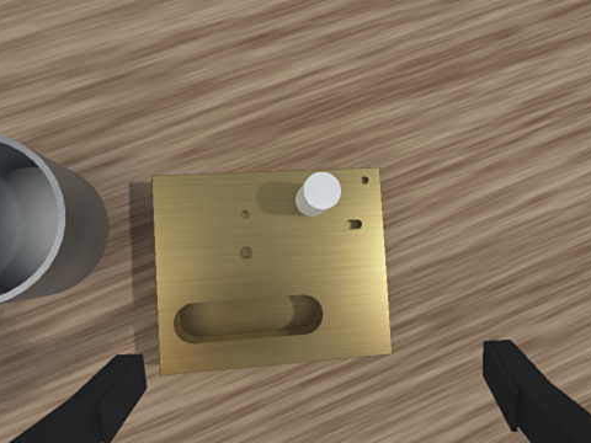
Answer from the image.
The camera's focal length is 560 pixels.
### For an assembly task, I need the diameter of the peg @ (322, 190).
about 0.019m

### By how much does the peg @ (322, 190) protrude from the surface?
about 0.044m

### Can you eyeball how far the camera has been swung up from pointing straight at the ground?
about 7°

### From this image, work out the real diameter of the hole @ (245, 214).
about 0.005m

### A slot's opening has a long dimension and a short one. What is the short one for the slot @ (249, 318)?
about 0.022m

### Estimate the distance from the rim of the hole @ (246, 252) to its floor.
about 0.007m

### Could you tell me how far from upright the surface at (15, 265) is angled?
about 90°

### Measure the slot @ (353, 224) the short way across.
about 0.006m

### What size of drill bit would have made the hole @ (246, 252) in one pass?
about 0.007m

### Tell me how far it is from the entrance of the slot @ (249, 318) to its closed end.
about 0.029m

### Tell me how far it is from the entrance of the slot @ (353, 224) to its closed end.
about 0.010m

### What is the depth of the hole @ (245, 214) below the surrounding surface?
about 0.004m

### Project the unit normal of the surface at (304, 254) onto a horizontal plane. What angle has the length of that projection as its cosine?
about 90°

